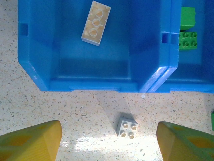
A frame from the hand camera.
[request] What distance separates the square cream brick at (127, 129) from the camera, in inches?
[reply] Around 9.2 in
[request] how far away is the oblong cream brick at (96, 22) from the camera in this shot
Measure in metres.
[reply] Around 0.213 m
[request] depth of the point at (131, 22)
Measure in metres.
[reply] Around 0.239 m
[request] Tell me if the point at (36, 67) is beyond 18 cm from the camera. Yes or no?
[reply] No
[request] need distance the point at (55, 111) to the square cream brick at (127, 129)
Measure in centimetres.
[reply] Around 13.6 cm
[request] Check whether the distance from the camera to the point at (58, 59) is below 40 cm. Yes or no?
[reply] Yes
